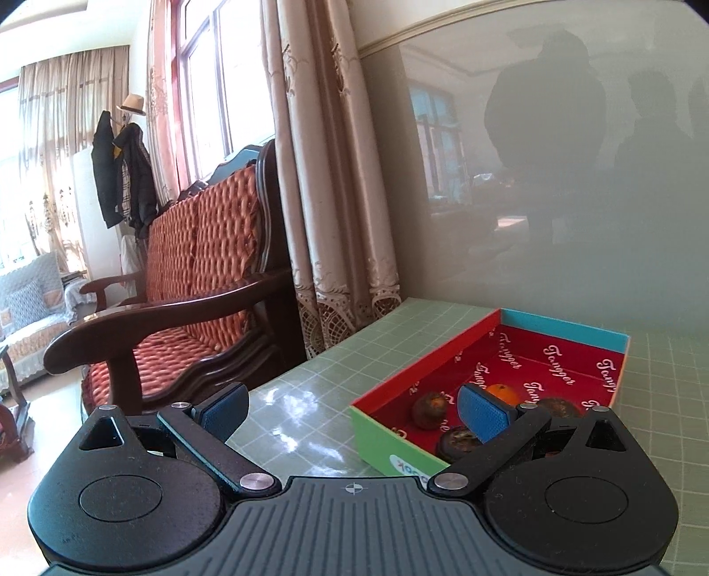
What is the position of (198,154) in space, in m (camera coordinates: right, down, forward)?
(-0.835, -0.808, 1.493)

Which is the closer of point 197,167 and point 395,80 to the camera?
point 395,80

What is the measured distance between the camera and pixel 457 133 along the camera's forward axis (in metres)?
0.517

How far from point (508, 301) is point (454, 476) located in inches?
21.91

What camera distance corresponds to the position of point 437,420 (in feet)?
0.890

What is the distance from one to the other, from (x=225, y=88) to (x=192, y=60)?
627 millimetres

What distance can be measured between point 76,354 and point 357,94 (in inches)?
27.67

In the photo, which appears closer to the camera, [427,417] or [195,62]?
[427,417]

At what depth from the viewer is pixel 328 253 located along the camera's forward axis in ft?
2.056

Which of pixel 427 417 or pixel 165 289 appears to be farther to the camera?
pixel 165 289

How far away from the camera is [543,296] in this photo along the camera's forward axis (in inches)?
19.82

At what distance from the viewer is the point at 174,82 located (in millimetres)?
1435

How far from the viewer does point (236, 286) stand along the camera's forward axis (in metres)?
0.678

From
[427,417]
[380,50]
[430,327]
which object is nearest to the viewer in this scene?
[427,417]

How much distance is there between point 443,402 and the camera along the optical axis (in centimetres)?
27.7

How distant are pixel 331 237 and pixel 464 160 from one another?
0.947 feet

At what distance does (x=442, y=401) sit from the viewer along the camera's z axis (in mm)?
277

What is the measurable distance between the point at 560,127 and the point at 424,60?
29.0 centimetres

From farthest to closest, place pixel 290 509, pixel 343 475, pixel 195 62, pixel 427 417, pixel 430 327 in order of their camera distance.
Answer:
1. pixel 195 62
2. pixel 430 327
3. pixel 427 417
4. pixel 343 475
5. pixel 290 509

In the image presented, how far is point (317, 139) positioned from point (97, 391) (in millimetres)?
785

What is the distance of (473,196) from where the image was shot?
0.540 meters

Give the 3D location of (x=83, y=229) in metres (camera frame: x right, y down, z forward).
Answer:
(-2.372, -0.670, 2.115)

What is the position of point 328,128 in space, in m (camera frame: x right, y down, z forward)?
(-0.051, -0.345, 0.579)
